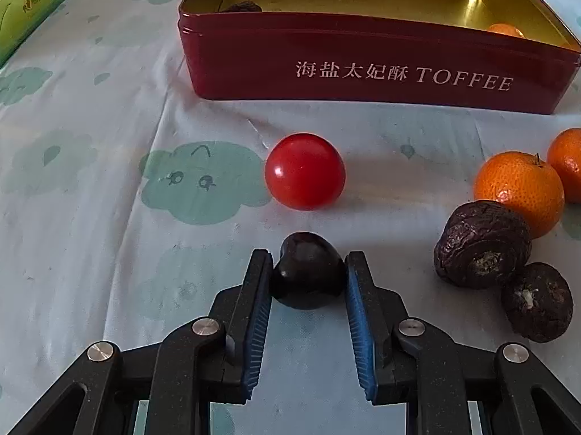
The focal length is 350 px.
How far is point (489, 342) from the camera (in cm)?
11.1
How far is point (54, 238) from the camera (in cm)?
12.9
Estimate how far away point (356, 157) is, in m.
0.162
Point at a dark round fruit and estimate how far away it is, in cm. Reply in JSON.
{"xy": [486, 242], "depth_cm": 10.3}
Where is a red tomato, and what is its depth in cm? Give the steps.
Position in the image: (303, 172)
Opposite edges: (265, 171), (344, 171)
Apparent size = 344 - 265 = 79 px
Physical size ≈ 3.0 cm
Depth = focal length * physical size / apparent size = 350 * 3.0 / 79 = 13.3 cm
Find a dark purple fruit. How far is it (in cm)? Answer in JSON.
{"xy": [309, 272], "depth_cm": 10.9}
